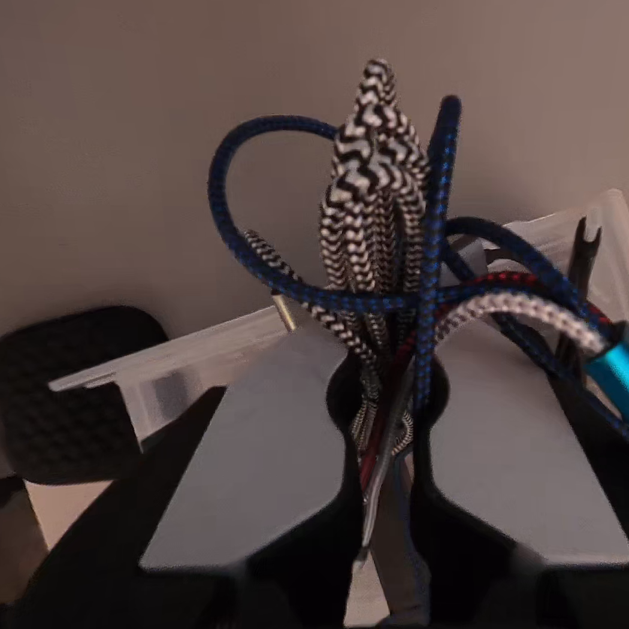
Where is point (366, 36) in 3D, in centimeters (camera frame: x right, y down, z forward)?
(3.3, -15.8, 27.9)

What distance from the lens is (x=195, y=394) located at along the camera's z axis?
355 millimetres

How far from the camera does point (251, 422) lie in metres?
0.089

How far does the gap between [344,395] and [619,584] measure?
0.058 metres

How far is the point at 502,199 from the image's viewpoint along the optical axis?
254 millimetres

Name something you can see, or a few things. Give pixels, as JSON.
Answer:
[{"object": "clear plastic box", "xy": [620, 252]}]

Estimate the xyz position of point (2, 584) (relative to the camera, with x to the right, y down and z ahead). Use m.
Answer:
(-1.012, 0.905, 1.777)

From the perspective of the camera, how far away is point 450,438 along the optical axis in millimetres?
80

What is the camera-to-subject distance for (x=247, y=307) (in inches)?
13.28

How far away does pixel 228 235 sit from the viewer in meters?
0.111

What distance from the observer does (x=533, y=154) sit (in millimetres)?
244

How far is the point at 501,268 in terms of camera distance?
0.642 feet
